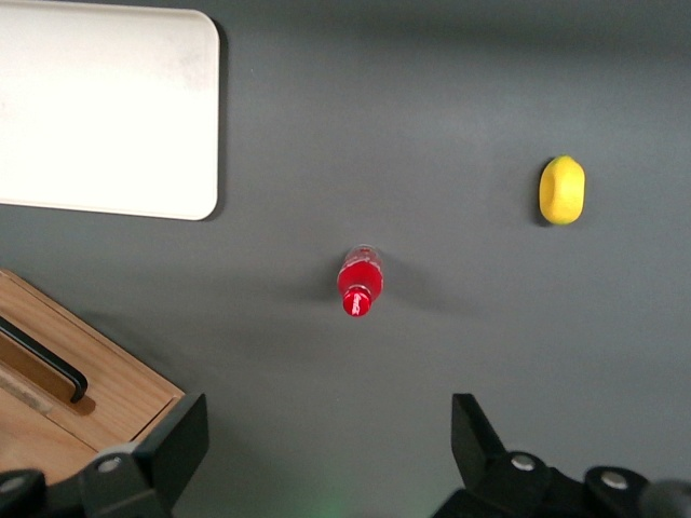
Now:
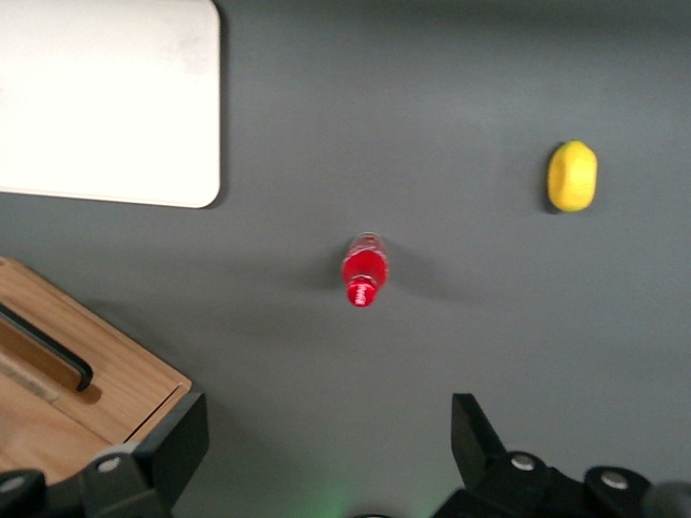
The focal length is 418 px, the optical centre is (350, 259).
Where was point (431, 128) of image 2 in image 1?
[425, 143]
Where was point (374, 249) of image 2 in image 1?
[369, 261]
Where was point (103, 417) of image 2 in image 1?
[96, 428]
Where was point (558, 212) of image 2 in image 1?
[549, 224]
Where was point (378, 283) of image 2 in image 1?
[373, 293]
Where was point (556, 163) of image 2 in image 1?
[546, 177]
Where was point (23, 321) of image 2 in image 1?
[18, 331]
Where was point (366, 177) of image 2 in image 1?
[362, 190]
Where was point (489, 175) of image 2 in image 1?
[482, 188]
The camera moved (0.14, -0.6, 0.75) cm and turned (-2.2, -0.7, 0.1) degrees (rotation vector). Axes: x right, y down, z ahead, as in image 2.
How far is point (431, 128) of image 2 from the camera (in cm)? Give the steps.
Same point in image 1: (425, 143)
Lens distortion: small
Corrected for the turn = (425, 143) rotated by (2.2, 0.7, -0.1) degrees = (431, 125)
Disparity in y = 125 - 128 = -3 px, too small to triangulate
Estimated depth: about 53.5 cm
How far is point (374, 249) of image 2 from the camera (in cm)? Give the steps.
Same point in image 1: (369, 261)
Lens distortion: small
Corrected for the turn = (369, 261) rotated by (2.2, 0.7, -0.1) degrees = (374, 245)
Disparity in y = 245 - 249 = -4 px, too small to triangulate
Estimated depth: about 48.1 cm
